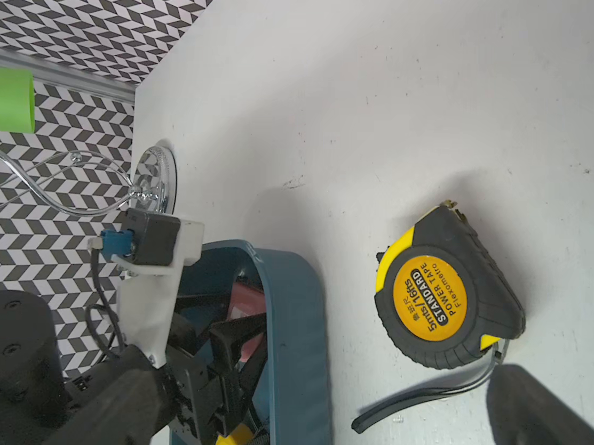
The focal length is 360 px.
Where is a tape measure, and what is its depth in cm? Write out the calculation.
Position in the image: (448, 305)
Opposite edges: (385, 329), (494, 261)
Size in pixels = √((494 − 385)² + (329 − 261)²) = 128 px
Actual size ≈ 6.7 cm
Distance from the camera = focal length × actual size ÷ size in pixels = 360 × 6.7 ÷ 128 = 18.8 cm
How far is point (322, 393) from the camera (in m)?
0.26
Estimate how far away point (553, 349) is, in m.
0.17
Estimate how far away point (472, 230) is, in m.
0.20
